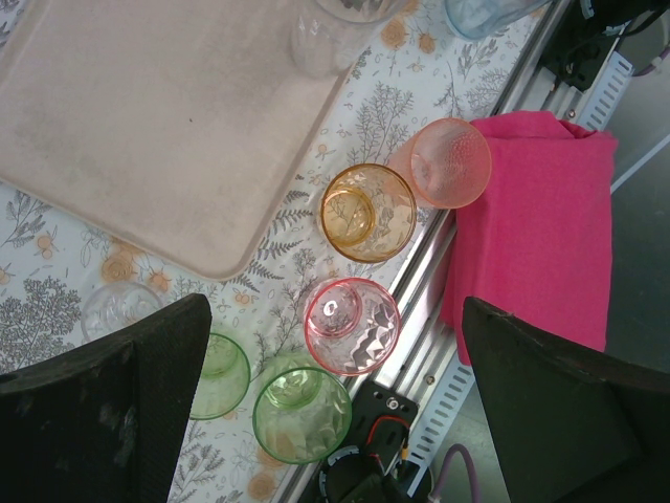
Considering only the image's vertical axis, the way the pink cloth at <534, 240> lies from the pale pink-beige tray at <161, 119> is down.
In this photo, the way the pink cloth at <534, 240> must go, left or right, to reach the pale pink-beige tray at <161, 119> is left.
